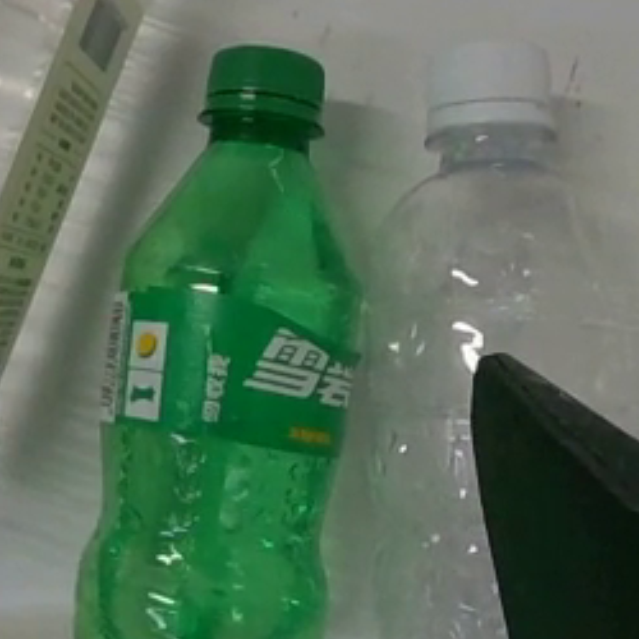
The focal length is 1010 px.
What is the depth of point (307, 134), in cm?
25.3
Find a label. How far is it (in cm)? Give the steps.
Location: (200, 361)
Endpoints: (109, 349), (352, 386)
Apparent size = sqrt((352 - 109)^2 + (386 - 349)^2) = 246 px
True size: about 5.8 cm
Depth = focal length * true size / apparent size = 1010 * 5.8 / 246 = 23.8 cm
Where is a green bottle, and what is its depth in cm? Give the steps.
Location: (238, 302)
Endpoints: (107, 371), (346, 401)
Apparent size = sqrt((346 - 107)^2 + (401 - 371)^2) = 241 px
True size: about 5.7 cm
Depth = focal length * true size / apparent size = 1010 * 5.7 / 241 = 23.9 cm
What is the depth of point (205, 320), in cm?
22.5
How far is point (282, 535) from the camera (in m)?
0.23
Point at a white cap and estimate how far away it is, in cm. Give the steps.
Location: (489, 80)
Endpoints: (427, 91), (547, 83)
Apparent size = sqrt((547 - 427)^2 + (91 - 83)^2) = 120 px
True size: about 2.9 cm
Depth = focal length * true size / apparent size = 1010 * 2.9 / 120 = 24.4 cm
